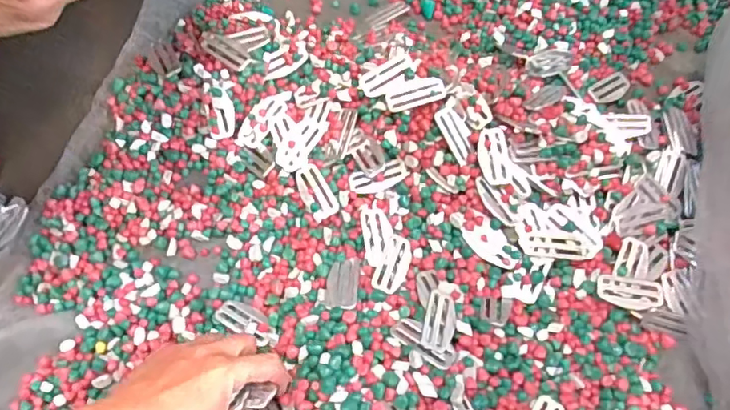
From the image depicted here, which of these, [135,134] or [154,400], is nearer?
[154,400]

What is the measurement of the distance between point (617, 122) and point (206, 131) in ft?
1.40

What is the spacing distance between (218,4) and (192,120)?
0.534 ft

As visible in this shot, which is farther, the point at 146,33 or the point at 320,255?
the point at 146,33

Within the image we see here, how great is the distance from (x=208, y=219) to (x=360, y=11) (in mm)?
311

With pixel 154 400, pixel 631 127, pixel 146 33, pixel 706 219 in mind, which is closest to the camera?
pixel 154 400

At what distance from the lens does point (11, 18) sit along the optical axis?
0.32 m

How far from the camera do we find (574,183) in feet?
1.72

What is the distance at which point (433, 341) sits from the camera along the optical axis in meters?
0.46

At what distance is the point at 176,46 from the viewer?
61.2cm

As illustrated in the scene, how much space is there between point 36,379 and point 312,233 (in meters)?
0.27

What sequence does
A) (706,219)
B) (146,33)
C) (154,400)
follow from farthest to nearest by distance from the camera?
(146,33)
(706,219)
(154,400)

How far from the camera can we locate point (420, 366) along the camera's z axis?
440mm

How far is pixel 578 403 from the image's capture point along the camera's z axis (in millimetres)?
467

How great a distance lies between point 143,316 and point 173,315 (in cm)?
2.6

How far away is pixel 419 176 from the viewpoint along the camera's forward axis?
1.783 feet

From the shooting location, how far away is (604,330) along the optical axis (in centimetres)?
49.7

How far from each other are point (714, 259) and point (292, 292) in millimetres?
383

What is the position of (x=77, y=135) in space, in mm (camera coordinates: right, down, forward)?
(-302, -73, 575)

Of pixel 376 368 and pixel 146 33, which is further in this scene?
pixel 146 33

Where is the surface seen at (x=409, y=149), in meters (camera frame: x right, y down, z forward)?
(0.044, -0.055, 0.541)

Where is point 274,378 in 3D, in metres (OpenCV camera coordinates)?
(-0.069, 0.132, 0.412)

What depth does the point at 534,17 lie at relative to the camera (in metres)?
0.62
